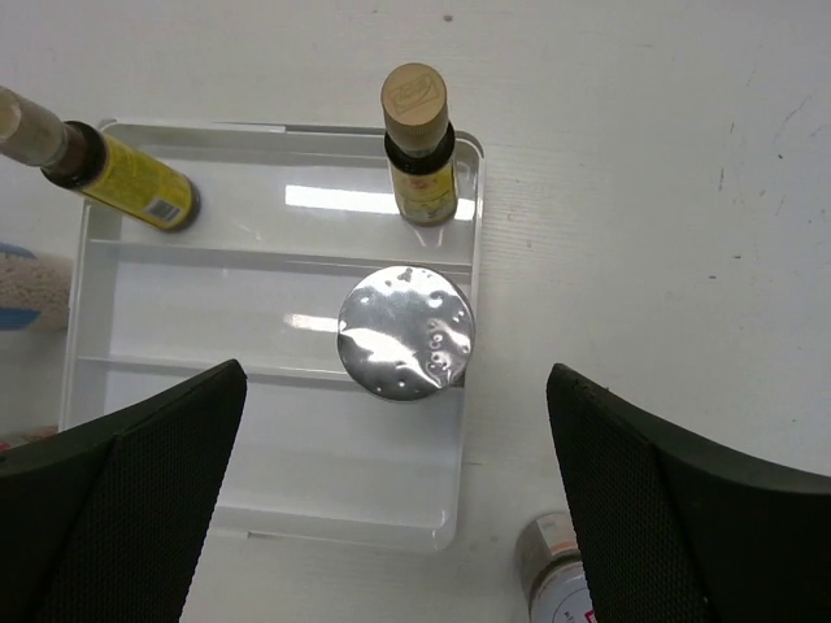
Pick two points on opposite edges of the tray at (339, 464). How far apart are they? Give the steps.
Real size ≈ 28.3 cm
Edges: (252, 532), (289, 127)
Size in the image = √((289 - 252)² + (532 - 127)²) = 407 px
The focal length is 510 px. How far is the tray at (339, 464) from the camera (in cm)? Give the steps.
Depth = focal length × real size / size in the image = 510 × 28.3 / 407 = 35.5 cm
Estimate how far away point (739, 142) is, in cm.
35.4
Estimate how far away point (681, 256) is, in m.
0.353
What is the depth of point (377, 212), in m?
0.366
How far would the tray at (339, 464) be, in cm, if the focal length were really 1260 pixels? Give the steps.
Depth = focal length × real size / size in the image = 1260 × 28.3 / 407 = 87.6 cm
